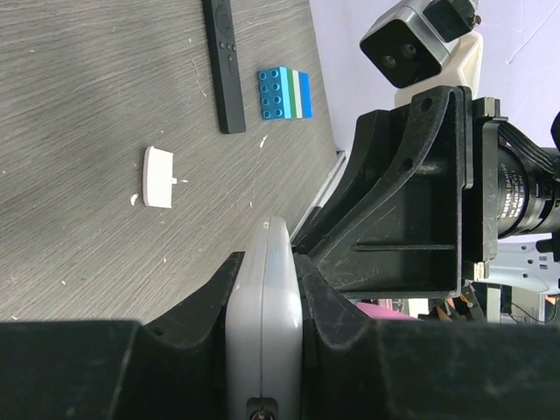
blue brick block (x, y) ... (283, 94)
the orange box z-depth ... not in this picture
slim black remote pixel ... (223, 66)
pixel (395, 208) distance to camera ... 183 mm
